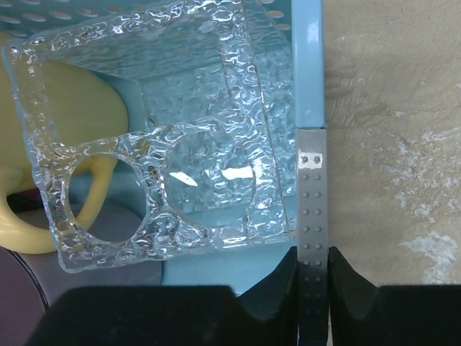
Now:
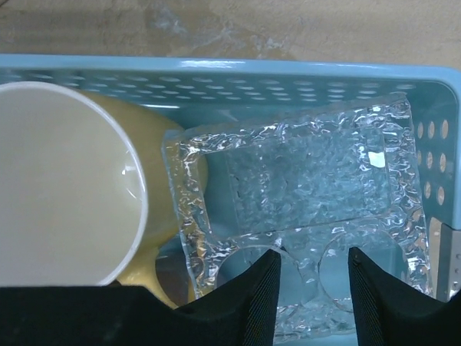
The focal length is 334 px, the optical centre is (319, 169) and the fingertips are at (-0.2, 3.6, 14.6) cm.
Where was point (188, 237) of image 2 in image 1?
[35, 145]
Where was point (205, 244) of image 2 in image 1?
[52, 153]
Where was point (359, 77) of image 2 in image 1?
out of view
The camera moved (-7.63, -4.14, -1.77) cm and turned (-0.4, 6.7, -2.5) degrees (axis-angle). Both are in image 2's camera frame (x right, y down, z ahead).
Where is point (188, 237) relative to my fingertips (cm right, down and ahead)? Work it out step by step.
Match in image 1: (35, 145)
Lens distortion: small
Corrected for the turn = (35, 145) rotated by (0.4, -6.7, 2.5) degrees = (-39, 125)
Disparity in x = -39 - 188 = -227 px
Pixels from centre = -39 - 319 = -358 px
Depth = (focal length * move right - pixels from centre * move ahead) / disparity = (334 * (-7.63) - (-358) * (-1.77)) / (-227) = (-2548.42 - 633.66) / (-227) = -3182.08 / (-227) = 14.0 cm
Right of the camera = (x - centre x) * depth / focal length = (188 - 319) * 14.0 / 334 = -5.5 cm
Down from the camera = (y - centre y) * depth / focal length = (237 - 169) * 14.0 / 334 = 2.9 cm
From the fingertips = (right, down, depth) - fingertips = (-5.5, 2.9, 14.0) - (-0.2, 3.6, 14.6) = (-5.3, -0.7, -0.6) cm
Would closing now pinch that exact spot? no
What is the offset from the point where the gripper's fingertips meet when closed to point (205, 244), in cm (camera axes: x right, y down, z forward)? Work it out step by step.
Match in image 1: (52, 153)
Lens distortion: small
Corrected for the turn = (52, 153) rotated by (0.4, -6.7, 2.5) degrees = (-18, 135)
Disparity in x = -18 - 205 = -223 px
Pixels from centre = -18 - 319 = -337 px
Depth = (focal length * move right - pixels from centre * move ahead) / disparity = (334 * (-7.63) - (-337) * (-1.77)) / (-223) = (-2548.42 - 596.49) / (-223) = -3144.91 / (-223) = 14.1 cm
Right of the camera = (x - centre x) * depth / focal length = (205 - 319) * 14.1 / 334 = -4.8 cm
Down from the camera = (y - centre y) * depth / focal length = (244 - 169) * 14.1 / 334 = 3.2 cm
From the fingertips = (right, down, depth) - fingertips = (-4.8, 3.2, 14.1) - (-0.2, 3.6, 14.6) = (-4.6, -0.4, -0.5) cm
Would closing now pinch that exact spot? maybe
